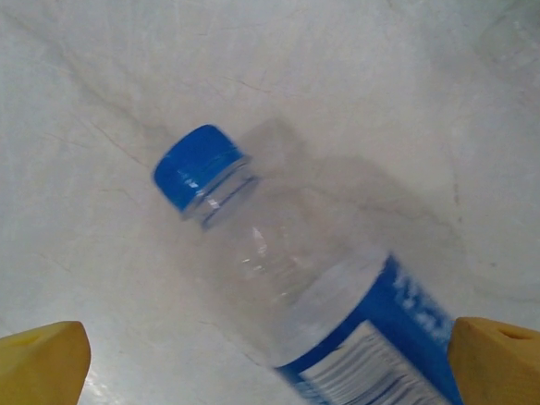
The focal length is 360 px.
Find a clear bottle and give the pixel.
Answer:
(313,285)

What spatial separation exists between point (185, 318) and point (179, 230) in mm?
38

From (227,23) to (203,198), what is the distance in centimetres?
8.9

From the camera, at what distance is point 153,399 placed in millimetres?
153

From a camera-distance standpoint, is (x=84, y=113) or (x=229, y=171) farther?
(x=84, y=113)

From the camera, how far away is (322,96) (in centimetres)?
16.1

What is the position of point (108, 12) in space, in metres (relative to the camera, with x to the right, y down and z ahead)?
(-0.072, -0.084, 0.159)

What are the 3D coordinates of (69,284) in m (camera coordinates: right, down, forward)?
(-0.086, 0.035, 0.153)

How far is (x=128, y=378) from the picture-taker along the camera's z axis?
153 mm

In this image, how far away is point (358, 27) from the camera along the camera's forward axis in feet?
0.534

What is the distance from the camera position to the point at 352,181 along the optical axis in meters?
0.160

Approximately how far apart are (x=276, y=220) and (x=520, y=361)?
102 millimetres

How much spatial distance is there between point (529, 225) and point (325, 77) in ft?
0.367

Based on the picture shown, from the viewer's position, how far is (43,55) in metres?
0.157

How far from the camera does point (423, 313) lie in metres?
0.111

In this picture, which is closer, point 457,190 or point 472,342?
point 472,342

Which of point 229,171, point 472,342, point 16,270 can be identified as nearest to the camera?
point 472,342

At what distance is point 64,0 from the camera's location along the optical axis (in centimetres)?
15.8
